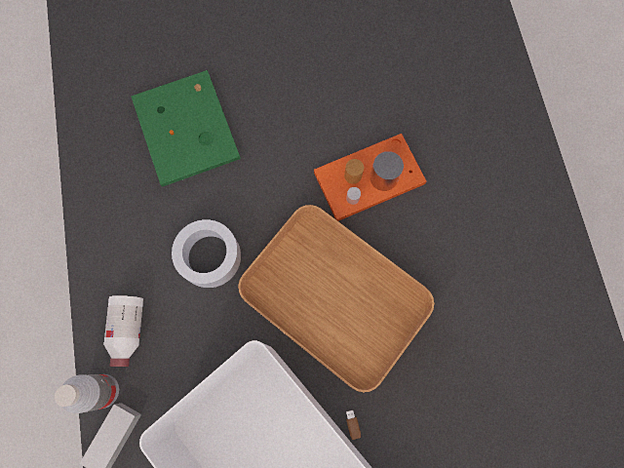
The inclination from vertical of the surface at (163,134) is 90 deg.
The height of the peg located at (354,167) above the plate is 0.041 meters.
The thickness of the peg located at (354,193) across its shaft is 0.024 meters.
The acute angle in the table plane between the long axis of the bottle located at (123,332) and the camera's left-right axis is 89 deg.
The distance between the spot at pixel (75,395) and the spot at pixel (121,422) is 0.119 meters.
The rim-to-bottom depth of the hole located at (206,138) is 0.006 meters.
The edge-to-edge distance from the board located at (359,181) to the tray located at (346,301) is 0.013 meters.
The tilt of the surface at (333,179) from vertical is 90 deg.
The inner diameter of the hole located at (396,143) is 0.020 meters.
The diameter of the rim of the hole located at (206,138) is 0.029 meters.
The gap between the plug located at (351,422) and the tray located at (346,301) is 0.033 meters.
